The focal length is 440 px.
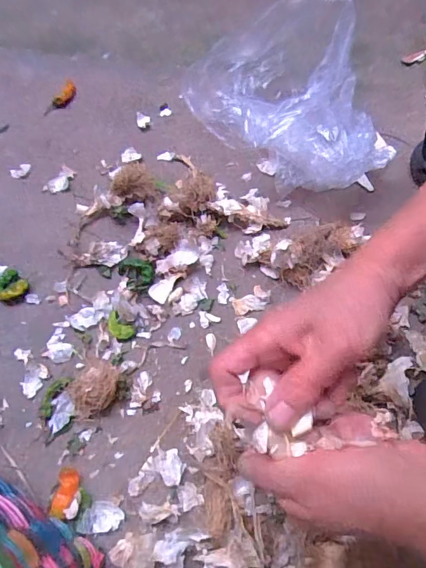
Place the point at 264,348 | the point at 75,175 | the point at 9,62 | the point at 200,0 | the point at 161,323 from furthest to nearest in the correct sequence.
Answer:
1. the point at 200,0
2. the point at 9,62
3. the point at 75,175
4. the point at 161,323
5. the point at 264,348

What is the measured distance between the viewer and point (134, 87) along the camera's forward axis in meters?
0.671

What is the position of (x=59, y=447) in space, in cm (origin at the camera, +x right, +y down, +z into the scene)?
(-16.1, 17.2, 46.9)

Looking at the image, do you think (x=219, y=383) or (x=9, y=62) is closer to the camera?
(x=219, y=383)

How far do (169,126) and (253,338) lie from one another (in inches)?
18.20

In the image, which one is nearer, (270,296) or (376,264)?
(376,264)

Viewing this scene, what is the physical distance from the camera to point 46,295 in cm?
54.1

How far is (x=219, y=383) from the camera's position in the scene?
0.278 metres

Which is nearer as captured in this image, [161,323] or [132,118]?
[161,323]

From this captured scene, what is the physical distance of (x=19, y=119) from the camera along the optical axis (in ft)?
2.114

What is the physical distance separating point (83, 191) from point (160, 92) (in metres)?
0.213

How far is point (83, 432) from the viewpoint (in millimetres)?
477

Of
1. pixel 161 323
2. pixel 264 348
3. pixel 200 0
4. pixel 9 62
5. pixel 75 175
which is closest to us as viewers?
pixel 264 348

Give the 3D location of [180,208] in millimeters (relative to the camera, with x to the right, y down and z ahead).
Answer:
(-42, -97, 552)

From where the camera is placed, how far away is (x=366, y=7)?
0.774 meters

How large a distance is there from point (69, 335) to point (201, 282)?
169 mm

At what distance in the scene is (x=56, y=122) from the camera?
2.100 ft

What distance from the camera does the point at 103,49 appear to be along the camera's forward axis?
2.515 feet

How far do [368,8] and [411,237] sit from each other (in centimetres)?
70.9

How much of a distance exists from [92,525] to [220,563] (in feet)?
0.424

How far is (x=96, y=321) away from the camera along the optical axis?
52.1 cm

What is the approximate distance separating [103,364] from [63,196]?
254 mm

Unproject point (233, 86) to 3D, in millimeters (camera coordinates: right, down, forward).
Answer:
(30, -289, 624)
